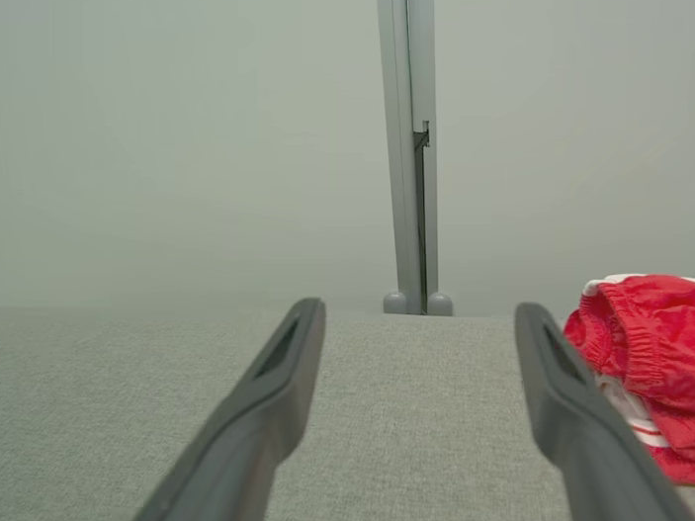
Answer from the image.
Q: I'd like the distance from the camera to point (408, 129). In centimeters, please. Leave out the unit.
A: 65.5
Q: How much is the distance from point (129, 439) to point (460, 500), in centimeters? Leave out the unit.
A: 21.5
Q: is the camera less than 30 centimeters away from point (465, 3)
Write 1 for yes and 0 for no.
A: 0
